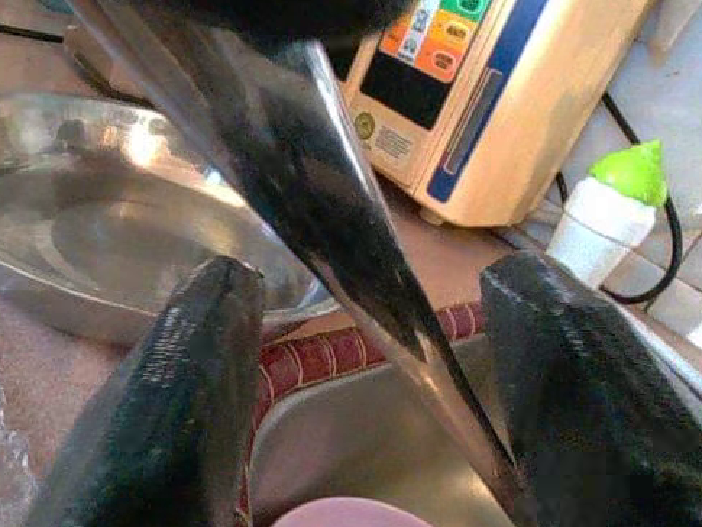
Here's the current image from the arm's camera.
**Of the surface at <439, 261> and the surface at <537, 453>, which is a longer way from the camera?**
The farther one is the surface at <439, 261>.

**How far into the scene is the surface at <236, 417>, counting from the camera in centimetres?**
Estimated at 8.0 cm.

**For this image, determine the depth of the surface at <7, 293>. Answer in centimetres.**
It's about 17.6 cm away.

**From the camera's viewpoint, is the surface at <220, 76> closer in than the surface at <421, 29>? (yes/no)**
Yes

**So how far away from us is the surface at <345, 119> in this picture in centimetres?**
Estimated at 7.2 cm.

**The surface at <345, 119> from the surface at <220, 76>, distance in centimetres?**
It's about 1.7 cm.

